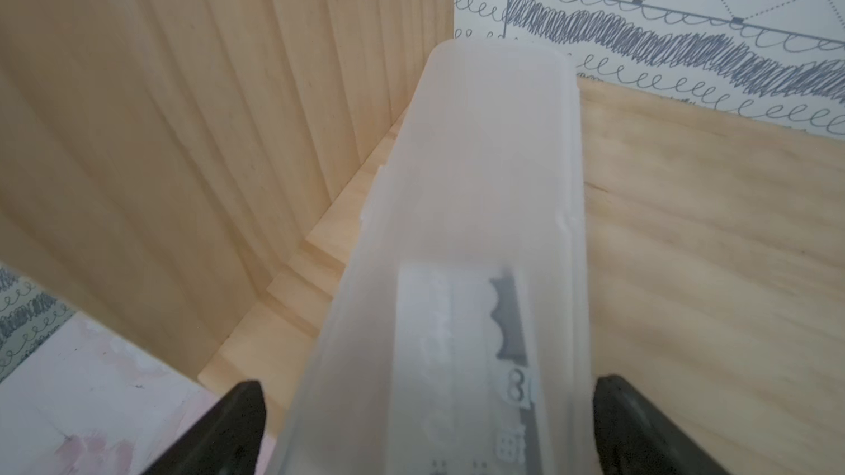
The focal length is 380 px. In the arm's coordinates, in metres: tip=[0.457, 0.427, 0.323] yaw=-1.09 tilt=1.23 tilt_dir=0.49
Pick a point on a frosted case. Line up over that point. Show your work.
Frosted case: pixel (479, 180)
Where the gripper would land: (426, 396)
Error right in the picture ~ 0.019 m
Error up in the picture ~ 0.068 m
Picture right, in the arm's axes = (cos(yaw), sin(yaw)) = (cos(-1.09), sin(-1.09)) = (0.462, -0.887)
Picture up, in the arm's axes = (-sin(yaw), cos(yaw)) = (0.887, 0.462)
Move = error right * picture right + error up * picture up = 0.019 * (0.462, -0.887) + 0.068 * (0.887, 0.462) = (0.069, 0.015) m
Target = tip + move = (0.457, 0.427) + (0.069, 0.015) = (0.526, 0.442) m
Distance to move = sqrt(0.069**2 + 0.015**2) = 0.071 m
Lined up to begin with (within 0.02 m)? 0.071 >= 0.02, so no
